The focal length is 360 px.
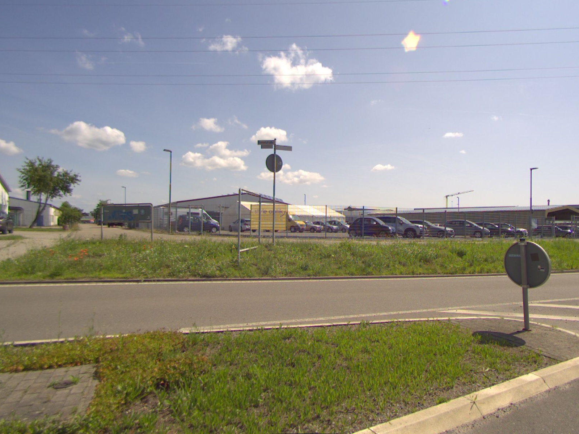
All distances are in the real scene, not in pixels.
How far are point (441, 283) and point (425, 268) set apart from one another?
1475 millimetres

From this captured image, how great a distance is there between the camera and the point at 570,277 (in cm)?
1009

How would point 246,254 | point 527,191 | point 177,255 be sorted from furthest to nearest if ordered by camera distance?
point 527,191 → point 246,254 → point 177,255

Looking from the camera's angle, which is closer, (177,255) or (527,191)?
(177,255)

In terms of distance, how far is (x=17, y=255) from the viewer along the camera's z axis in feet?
33.5

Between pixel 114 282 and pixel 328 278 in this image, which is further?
pixel 328 278

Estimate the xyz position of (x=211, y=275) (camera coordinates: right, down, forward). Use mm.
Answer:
(-1897, 1385, 8834)

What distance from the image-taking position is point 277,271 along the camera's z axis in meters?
9.37

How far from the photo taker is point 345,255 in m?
10.5

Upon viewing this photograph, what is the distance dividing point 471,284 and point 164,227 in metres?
27.3

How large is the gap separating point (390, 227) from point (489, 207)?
4629 cm

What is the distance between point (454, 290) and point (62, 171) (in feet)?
146

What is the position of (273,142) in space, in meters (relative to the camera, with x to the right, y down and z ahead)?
(-0.54, -2.40, 11.96)

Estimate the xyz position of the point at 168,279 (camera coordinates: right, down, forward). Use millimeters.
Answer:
(-2806, 1401, 8416)

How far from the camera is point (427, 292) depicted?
24.9 ft

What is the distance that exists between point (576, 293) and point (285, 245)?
7.63 metres

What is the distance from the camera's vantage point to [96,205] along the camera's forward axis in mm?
12926

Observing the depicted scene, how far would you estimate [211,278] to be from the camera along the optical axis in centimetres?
872

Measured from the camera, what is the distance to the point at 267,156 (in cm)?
1180

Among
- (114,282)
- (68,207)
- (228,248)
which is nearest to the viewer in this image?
(114,282)

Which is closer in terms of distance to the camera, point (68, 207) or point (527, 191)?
point (527, 191)

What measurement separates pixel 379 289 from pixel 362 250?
130 inches

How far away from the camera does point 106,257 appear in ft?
30.1
